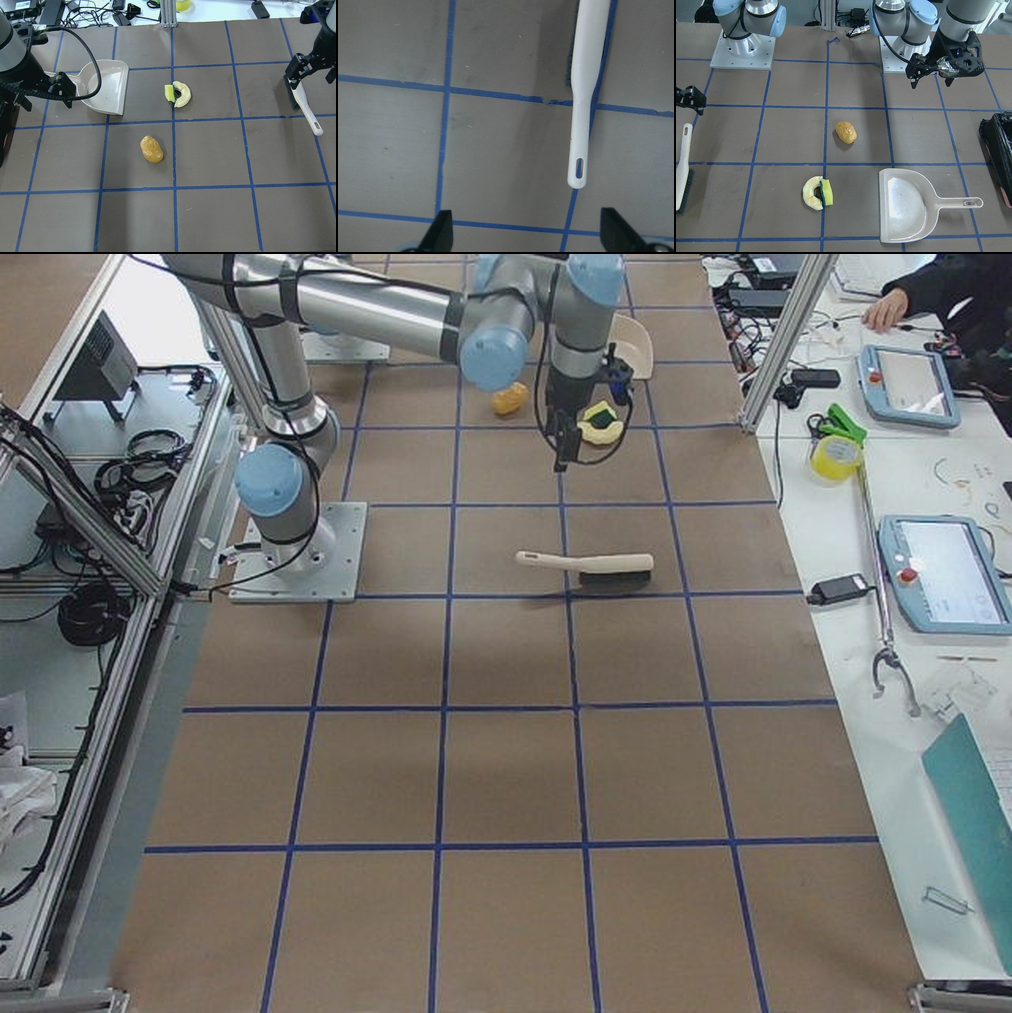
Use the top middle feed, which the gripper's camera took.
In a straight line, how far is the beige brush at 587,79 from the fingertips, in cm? approx 23.8 cm
